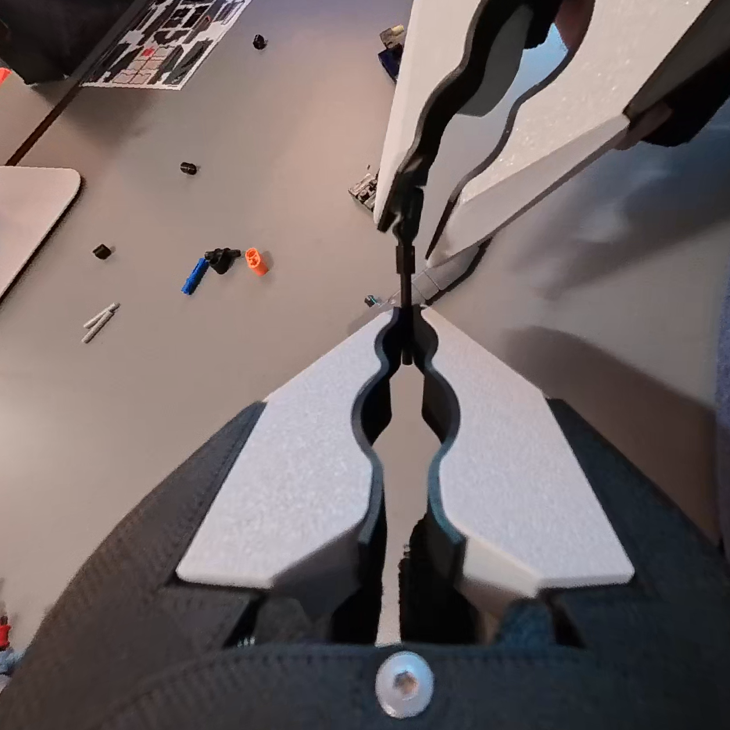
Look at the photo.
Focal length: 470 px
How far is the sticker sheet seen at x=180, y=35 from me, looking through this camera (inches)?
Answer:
17.9 in.
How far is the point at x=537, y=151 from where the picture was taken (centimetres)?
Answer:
It's 11.5 cm away.
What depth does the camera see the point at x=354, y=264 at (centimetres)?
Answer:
Its depth is about 24.8 cm.
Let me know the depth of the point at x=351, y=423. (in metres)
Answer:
0.090 m.
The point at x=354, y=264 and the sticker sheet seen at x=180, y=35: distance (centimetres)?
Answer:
~36.9 cm
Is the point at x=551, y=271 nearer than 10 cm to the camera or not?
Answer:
No.
